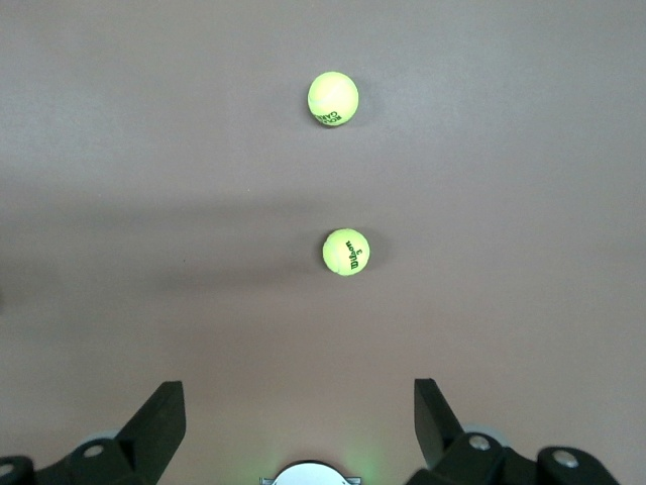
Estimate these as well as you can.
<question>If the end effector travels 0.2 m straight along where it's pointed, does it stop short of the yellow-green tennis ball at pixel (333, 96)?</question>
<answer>yes</answer>
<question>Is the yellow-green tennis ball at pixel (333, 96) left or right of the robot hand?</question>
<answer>right</answer>
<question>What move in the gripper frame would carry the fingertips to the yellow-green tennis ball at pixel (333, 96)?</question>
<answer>right: 0.025 m / up: 0.208 m / forward: 0.362 m</answer>
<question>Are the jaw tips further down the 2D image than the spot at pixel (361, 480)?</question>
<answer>no</answer>
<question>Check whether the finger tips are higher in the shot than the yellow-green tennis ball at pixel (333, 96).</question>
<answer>no</answer>
